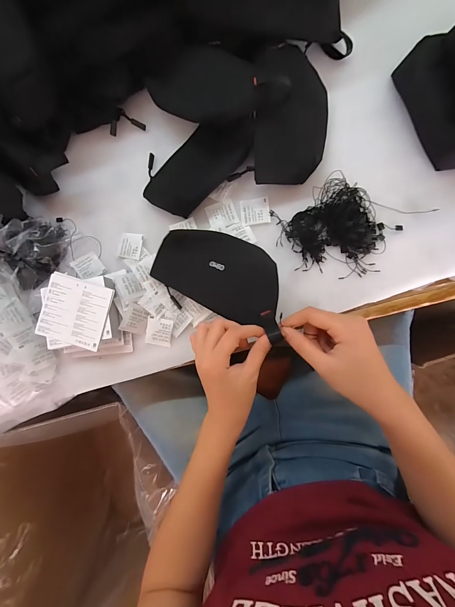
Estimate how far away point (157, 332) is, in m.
0.399
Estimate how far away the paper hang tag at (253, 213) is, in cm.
39.6
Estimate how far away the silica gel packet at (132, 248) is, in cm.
41.7
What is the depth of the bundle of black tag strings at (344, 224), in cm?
36.7
